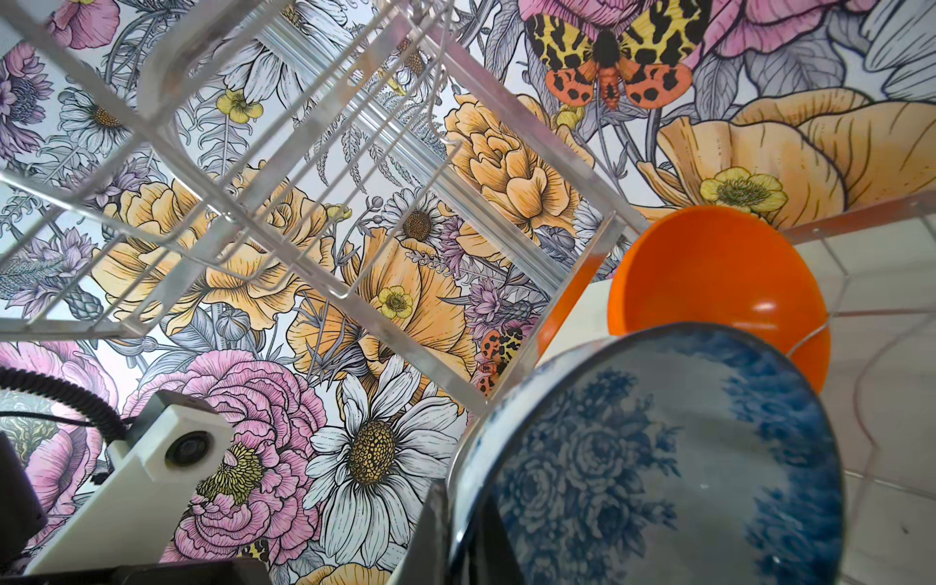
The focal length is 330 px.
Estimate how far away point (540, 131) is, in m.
0.219
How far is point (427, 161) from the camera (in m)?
0.608
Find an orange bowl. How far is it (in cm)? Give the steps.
Pixel: (710, 266)
Endpoints: (620, 265), (818, 287)
Size in pixels = √((818 − 620)² + (287 − 265)²) = 199 px
Actual size ≈ 10.6 cm
Depth = focal length × actual size ÷ size in pixels = 330 × 10.6 ÷ 199 = 17.6 cm
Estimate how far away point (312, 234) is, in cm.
58.5
